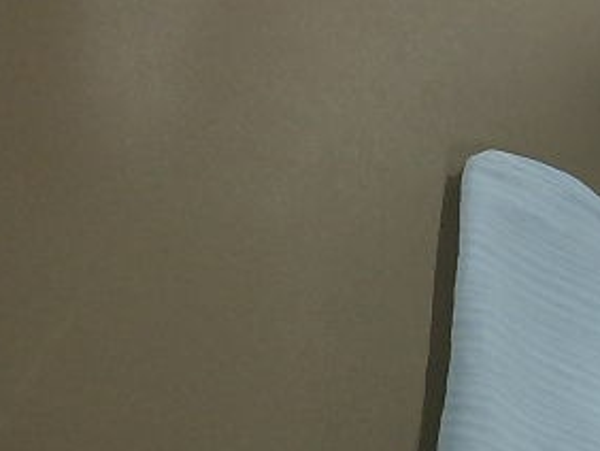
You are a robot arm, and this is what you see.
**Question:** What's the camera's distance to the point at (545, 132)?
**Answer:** 450 millimetres

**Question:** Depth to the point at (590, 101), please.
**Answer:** 469 millimetres

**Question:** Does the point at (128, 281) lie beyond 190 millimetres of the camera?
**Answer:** yes

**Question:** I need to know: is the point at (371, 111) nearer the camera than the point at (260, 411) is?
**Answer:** no

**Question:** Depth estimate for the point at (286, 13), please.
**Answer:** 407 millimetres

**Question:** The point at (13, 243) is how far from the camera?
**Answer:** 327 millimetres

